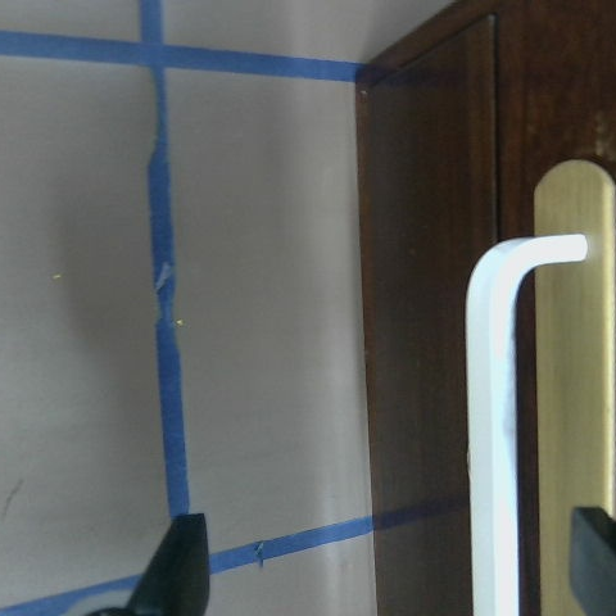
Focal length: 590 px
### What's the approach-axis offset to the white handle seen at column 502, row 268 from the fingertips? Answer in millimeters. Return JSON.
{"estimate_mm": 7}

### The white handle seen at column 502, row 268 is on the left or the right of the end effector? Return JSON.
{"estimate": "right"}

